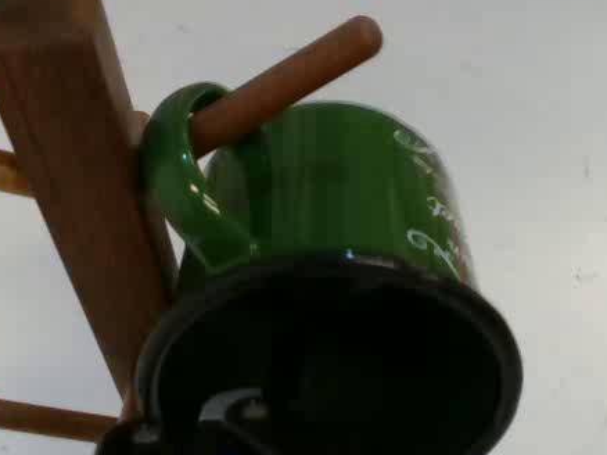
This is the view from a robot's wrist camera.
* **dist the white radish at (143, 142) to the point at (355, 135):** No white radish in view
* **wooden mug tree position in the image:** (69, 158)
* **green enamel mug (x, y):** (340, 226)
